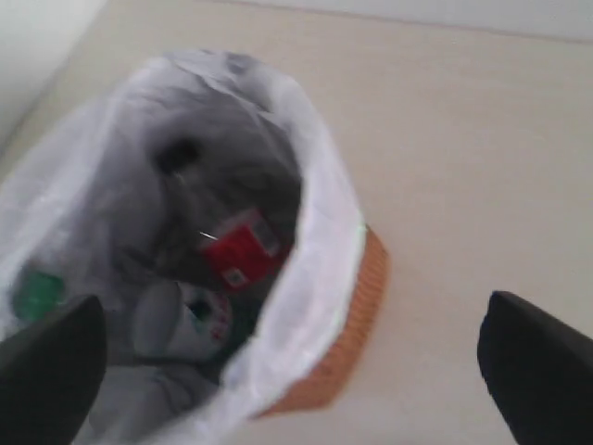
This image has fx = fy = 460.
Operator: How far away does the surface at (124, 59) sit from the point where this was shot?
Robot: 733mm.
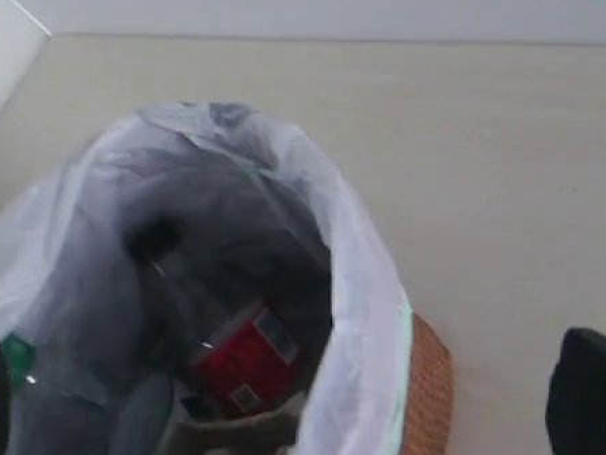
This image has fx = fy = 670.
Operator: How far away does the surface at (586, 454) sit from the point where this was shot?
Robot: 111mm.
